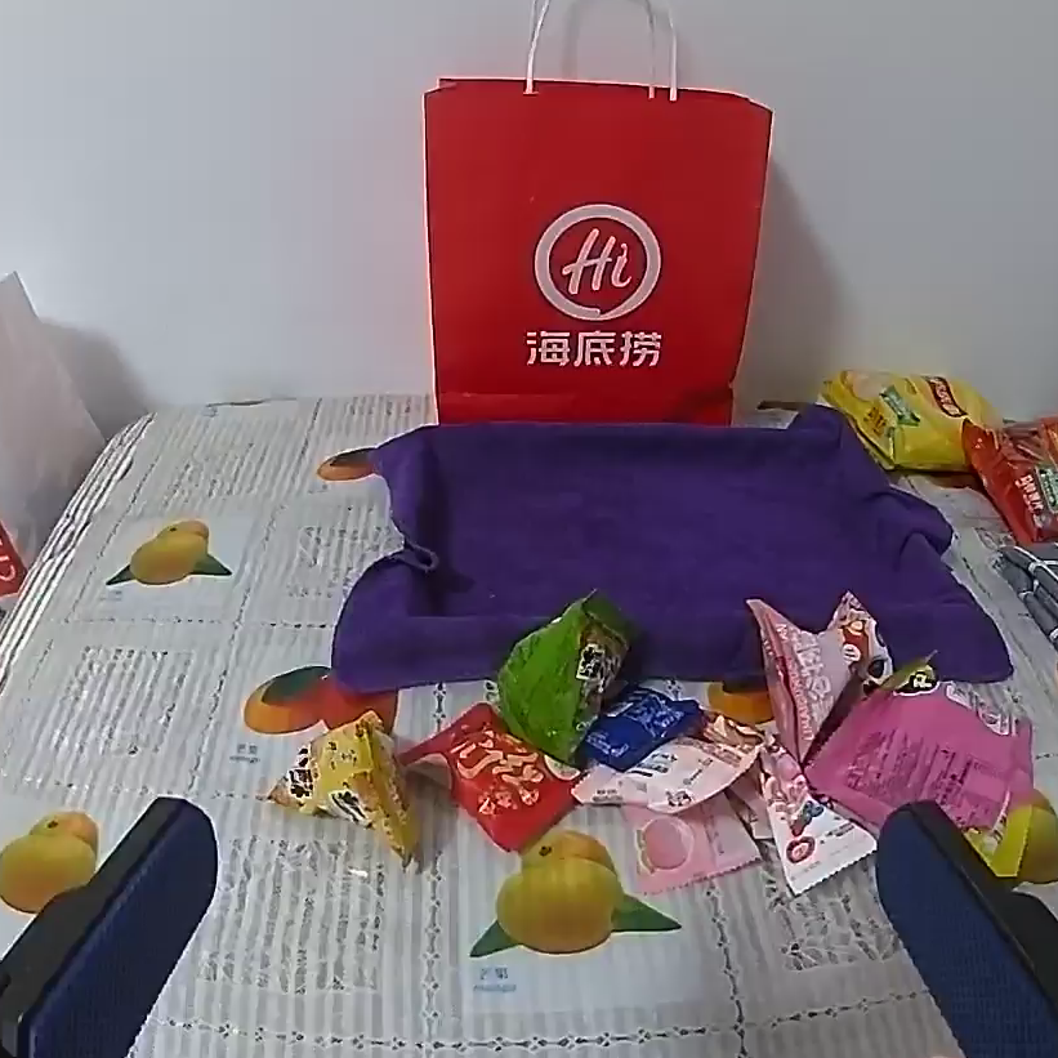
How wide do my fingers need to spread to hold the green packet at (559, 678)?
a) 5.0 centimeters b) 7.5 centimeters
a
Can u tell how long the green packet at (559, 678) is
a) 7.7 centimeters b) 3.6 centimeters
a
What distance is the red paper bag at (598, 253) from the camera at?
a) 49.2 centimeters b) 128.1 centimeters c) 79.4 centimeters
a
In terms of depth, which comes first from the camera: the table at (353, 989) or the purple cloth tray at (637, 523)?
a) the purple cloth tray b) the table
b
